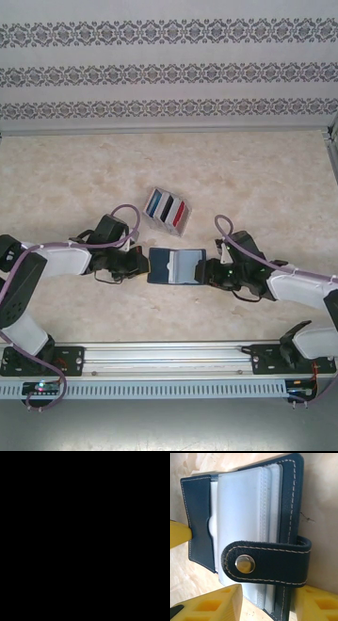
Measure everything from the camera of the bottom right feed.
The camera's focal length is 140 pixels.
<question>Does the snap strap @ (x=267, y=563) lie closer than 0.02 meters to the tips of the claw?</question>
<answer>No.</answer>
